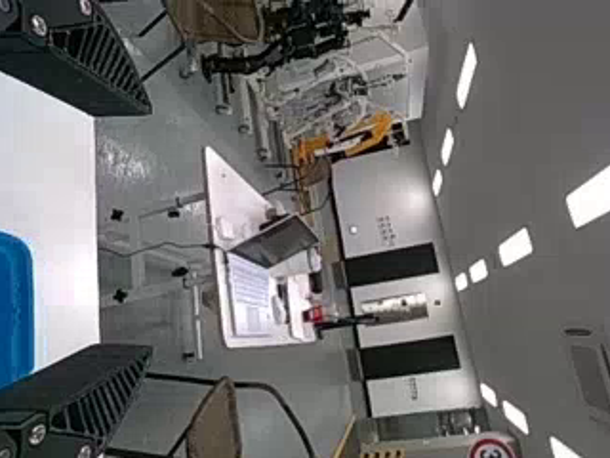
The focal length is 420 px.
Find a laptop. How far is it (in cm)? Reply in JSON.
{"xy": [288, 237], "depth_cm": 133.8}
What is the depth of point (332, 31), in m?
3.143
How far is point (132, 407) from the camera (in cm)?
173.9
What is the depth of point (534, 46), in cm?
360.8
